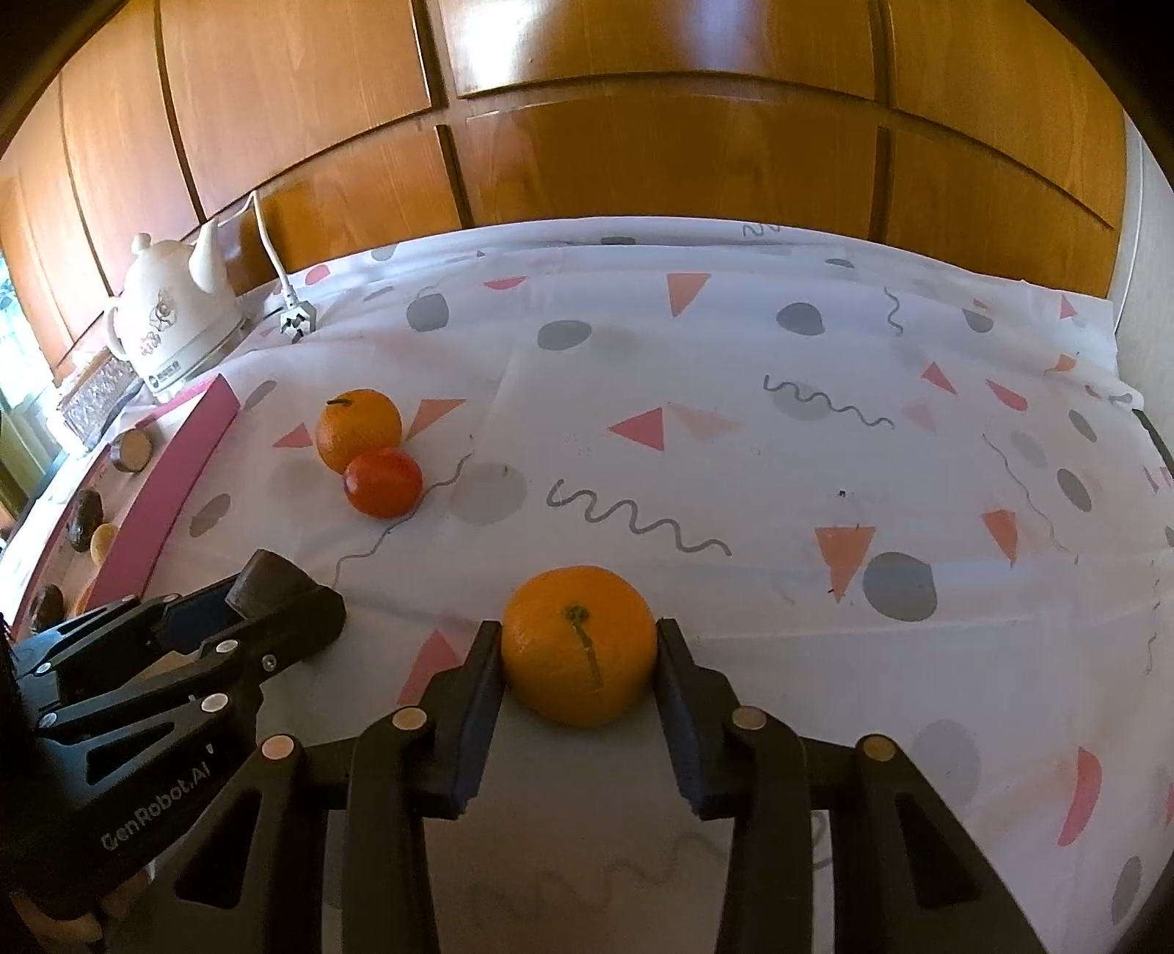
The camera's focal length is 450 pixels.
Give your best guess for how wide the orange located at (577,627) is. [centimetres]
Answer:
3.7cm
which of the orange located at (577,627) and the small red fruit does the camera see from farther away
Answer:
the small red fruit
